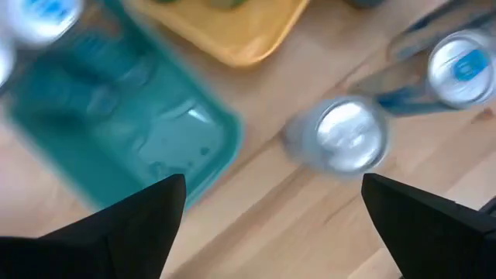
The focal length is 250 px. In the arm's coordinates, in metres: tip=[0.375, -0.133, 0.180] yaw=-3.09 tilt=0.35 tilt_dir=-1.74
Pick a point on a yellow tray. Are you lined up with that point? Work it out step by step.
Yellow tray: at (240, 33)
Spot straight below the gripper: (246, 156)
Gap right in the picture ≈ -0.007 m
Gap up in the picture ≈ 0.146 m
Picture right, in the arm's axes = (cos(yaw), sin(yaw)) = (cos(-3.09), sin(-3.09)) = (-0.999, -0.052)
Picture up, in the arm's axes = (-sin(yaw), cos(yaw)) = (0.052, -0.999)
Move = gap right * picture right + gap up * picture up = -0.007 * (-0.999, -0.052) + 0.146 * (0.052, -0.999) = (0.015, -0.145) m
New position = tip + move = (0.375, -0.133) + (0.015, -0.145) = (0.390, -0.278) m
Distance to move = sqrt(0.015^2 + (-0.145)^2) = 0.146 m
Lined up (within 0.02 m)? 0.146 >= 0.02, so no
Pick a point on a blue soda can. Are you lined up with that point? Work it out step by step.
Blue soda can: at (439, 81)
Spot straight below the gripper: (246, 156)
Gap right in the picture ≈ 0.123 m
Gap up in the picture ≈ 0.059 m
Picture right, in the arm's axes = (cos(yaw), sin(yaw)) = (cos(-3.09), sin(-3.09)) = (-0.999, -0.052)
Picture up, in the arm's axes = (-sin(yaw), cos(yaw)) = (0.052, -0.999)
Move = gap right * picture right + gap up * picture up = 0.123 * (-0.999, -0.052) + 0.059 * (0.052, -0.999) = (-0.120, -0.065) m
New position = tip + move = (0.375, -0.133) + (-0.120, -0.065) = (0.255, -0.198) m
Distance to move = sqrt((-0.120)^2 + (-0.065)^2) = 0.136 m
Lined up (within 0.02 m)? 0.136 >= 0.02, so no
